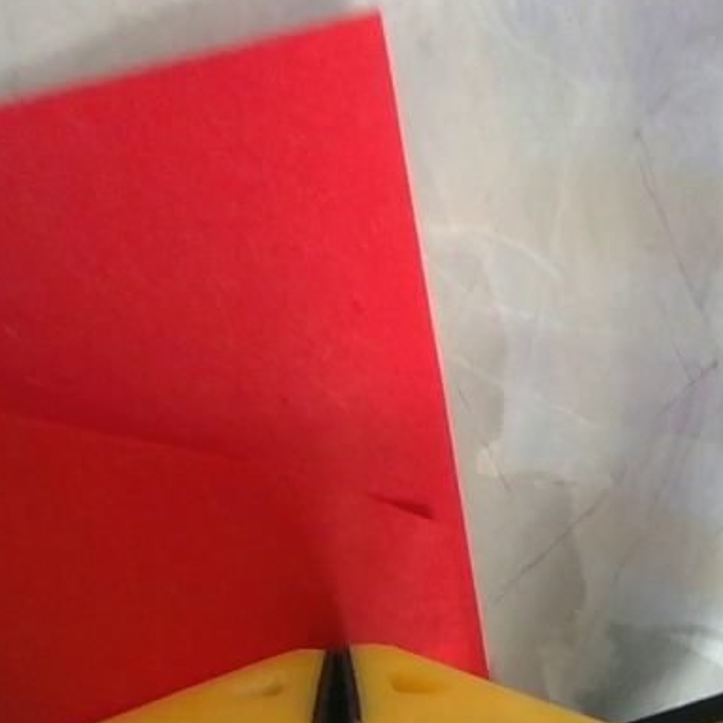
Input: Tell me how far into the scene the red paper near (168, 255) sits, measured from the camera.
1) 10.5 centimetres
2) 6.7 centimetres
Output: 2) 6.7 centimetres
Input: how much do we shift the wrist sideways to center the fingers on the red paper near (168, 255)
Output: 1.5 centimetres left.
